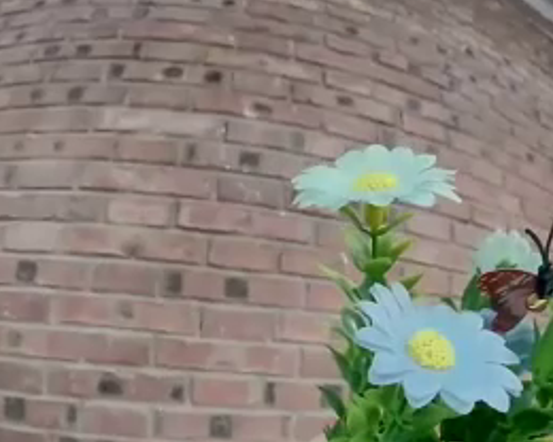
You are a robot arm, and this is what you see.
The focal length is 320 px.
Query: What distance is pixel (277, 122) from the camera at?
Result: 64.8 centimetres.
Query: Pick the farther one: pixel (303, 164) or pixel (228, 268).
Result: Pixel (303, 164).
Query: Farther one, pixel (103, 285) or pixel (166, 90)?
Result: Pixel (166, 90).
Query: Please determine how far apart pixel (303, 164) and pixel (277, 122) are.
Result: 9.9 centimetres.
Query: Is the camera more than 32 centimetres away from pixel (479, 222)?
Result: Yes.
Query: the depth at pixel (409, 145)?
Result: 70.1 centimetres.
